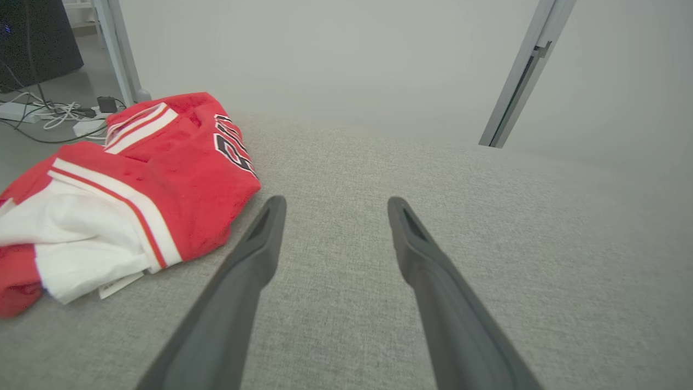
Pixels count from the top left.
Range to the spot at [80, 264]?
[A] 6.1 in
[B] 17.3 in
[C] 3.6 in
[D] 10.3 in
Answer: [A]
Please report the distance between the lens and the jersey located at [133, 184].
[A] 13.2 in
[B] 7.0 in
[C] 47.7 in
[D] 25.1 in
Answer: [B]
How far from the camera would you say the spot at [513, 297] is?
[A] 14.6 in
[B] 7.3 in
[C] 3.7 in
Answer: [B]
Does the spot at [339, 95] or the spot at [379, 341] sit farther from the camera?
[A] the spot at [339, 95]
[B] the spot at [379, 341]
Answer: [A]
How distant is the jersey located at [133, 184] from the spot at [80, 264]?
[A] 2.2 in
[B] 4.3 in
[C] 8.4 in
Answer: [A]
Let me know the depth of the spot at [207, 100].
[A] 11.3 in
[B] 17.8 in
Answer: [A]
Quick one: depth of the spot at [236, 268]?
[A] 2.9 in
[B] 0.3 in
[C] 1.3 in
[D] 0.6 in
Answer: [A]
